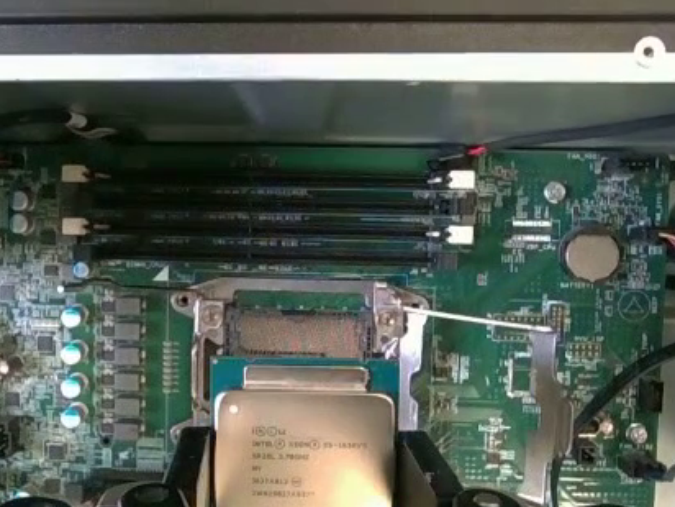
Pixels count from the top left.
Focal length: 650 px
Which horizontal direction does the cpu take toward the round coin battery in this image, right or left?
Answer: Right
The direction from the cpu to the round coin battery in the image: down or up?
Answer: Up
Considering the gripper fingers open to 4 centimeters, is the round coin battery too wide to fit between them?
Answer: No
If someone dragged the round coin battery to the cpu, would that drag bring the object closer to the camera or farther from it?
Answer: Closer
